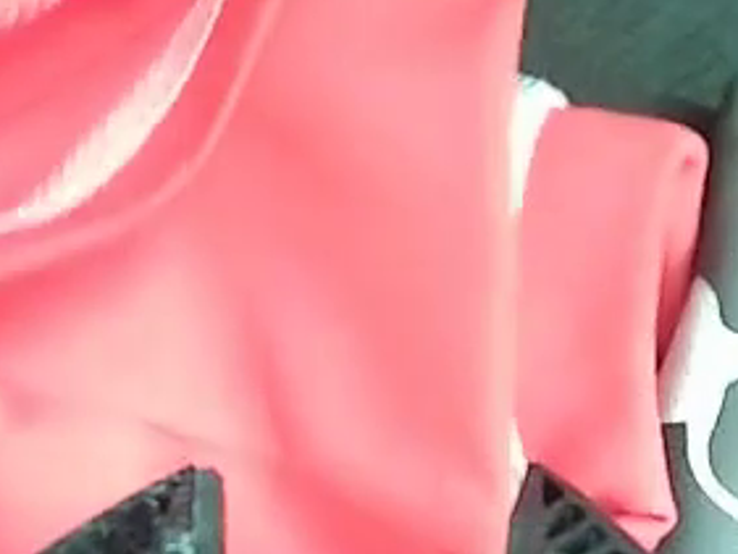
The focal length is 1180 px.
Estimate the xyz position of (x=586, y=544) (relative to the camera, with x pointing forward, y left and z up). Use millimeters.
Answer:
(117, -21, -26)

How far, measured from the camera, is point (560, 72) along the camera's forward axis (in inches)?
7.26

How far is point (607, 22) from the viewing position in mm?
185

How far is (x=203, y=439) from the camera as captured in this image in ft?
0.507

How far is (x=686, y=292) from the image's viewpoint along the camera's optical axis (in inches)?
6.90

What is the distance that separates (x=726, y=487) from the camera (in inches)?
6.68

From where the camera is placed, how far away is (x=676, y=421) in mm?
170

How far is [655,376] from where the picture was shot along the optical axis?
6.89 inches

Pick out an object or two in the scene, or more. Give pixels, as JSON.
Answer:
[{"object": "red shirt", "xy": [87, 361]}]

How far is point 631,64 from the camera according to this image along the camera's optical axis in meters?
0.186

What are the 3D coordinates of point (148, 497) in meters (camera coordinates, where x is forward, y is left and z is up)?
(0.123, 0.023, -0.023)
